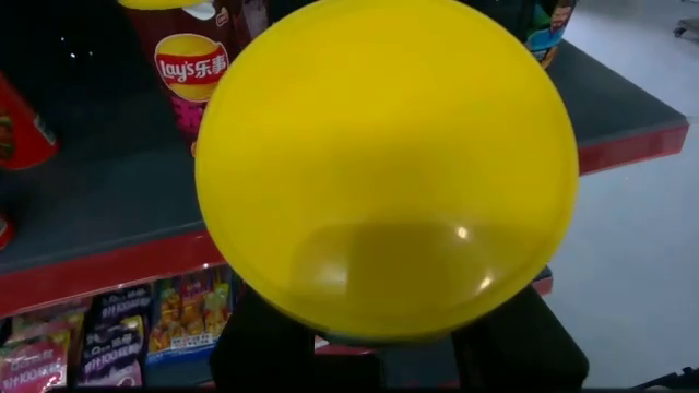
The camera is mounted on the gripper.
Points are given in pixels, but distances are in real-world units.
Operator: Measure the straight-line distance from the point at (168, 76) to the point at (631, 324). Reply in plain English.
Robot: The distance of the point at (168, 76) from the point at (631, 324) is about 162.8 cm.
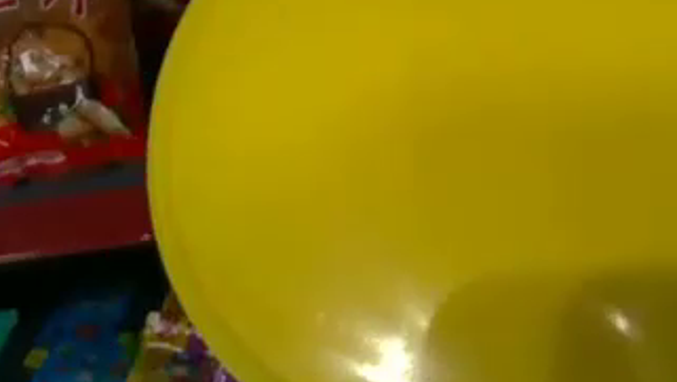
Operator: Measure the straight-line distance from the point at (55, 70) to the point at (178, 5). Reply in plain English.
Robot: The distance of the point at (55, 70) from the point at (178, 5) is about 13.5 cm.
